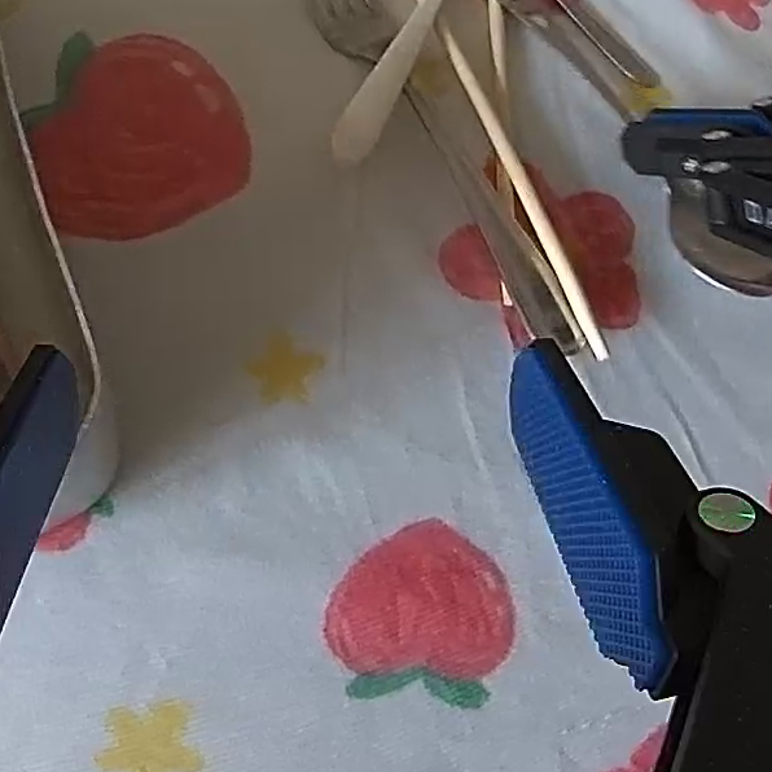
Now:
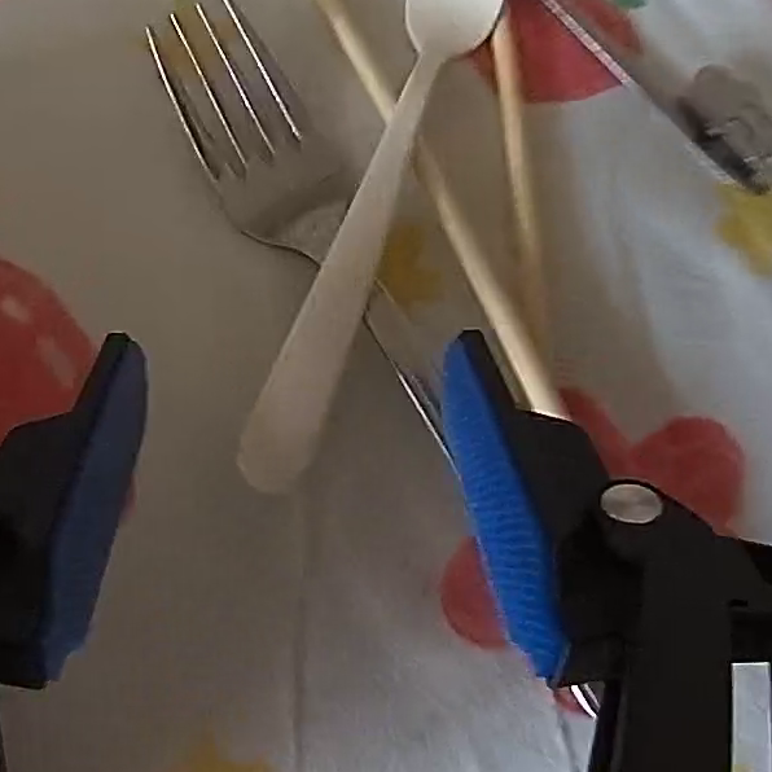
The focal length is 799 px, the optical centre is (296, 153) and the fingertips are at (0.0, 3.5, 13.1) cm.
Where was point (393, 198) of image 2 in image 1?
[421, 40]
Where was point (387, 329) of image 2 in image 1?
[419, 101]
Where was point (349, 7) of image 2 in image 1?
out of view
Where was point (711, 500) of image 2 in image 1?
[611, 240]
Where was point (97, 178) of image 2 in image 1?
[242, 7]
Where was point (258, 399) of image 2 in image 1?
[342, 115]
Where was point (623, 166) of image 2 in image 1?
[560, 53]
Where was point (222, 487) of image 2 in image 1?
[310, 170]
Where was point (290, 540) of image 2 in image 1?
[346, 208]
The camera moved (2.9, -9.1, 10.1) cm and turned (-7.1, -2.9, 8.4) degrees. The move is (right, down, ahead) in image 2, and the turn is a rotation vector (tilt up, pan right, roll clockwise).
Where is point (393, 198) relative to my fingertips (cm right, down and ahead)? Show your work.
In image 1: (421, 40)
Lens distortion: small
With the camera's turn undone = (421, 40) rotated by (7.1, 2.9, -8.4) degrees = (441, -85)
Disparity in y = -85 - 198 = -283 px
Pixels from centre = -85 - 153 = -238 px
Depth = (focal length * move down - pixels from centre * move ahead) / disparity = (799 * (-9.1) - (-238) * 10.1) / (-283) = (-7270.9 - (-2403.8)) / (-283) = -4867.1 / (-283) = 17.2 cm
Right of the camera = (x - centre x) * depth / focal length = (393 - 296) * 17.2 / 799 = 2.1 cm
Down from the camera = (y - centre y) * depth / focal length = (198 - 153) * 17.2 / 799 = 1.0 cm
From the fingertips = (right, down, depth) - fingertips = (2.1, 1.0, 17.2) - (0.0, 3.5, 13.1) = (2.1, -2.5, 4.1) cm
Between the fingers? no
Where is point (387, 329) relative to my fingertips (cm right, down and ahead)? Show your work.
In image 1: (419, 101)
Lens distortion: small
With the camera's turn undone = (419, 101) rotated by (7.1, 2.9, -8.4) degrees = (447, -21)
Disparity in y = -21 - 329 = -350 px
Pixels from centre = -21 - 153 = -174 px
Depth = (focal length * move down - pixels from centre * move ahead) / disparity = (799 * (-9.1) - (-174) * 10.1) / (-350) = (-7270.9 - (-1757.4)) / (-350) = -5513.5 / (-350) = 15.8 cm
Right of the camera = (x - centre x) * depth / focal length = (387 - 296) * 15.8 / 799 = 1.8 cm
Down from the camera = (y - centre y) * depth / focal length = (329 - 153) * 15.8 / 799 = 3.5 cm
From the fingertips = (right, down, depth) - fingertips = (1.8, 3.5, 15.8) - (0.0, 3.5, 13.1) = (1.8, 0.0, 2.7) cm
Between the fingers? no
